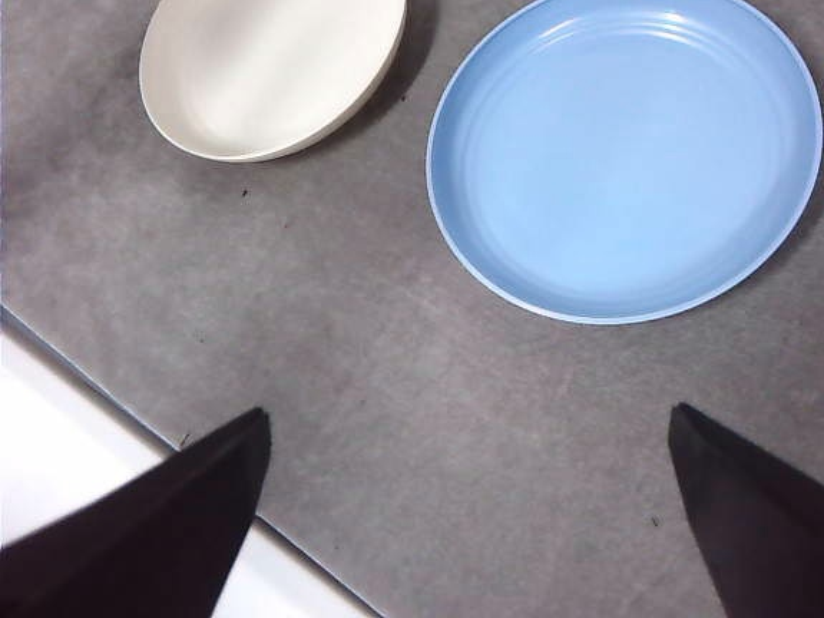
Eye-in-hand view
side-to-side offset of the blue plate seen at 625,148 from fingertips Answer: 3 inches right
What forward advance puts the fingertips level with the blue plate seen at 625,148? Answer: 10 inches
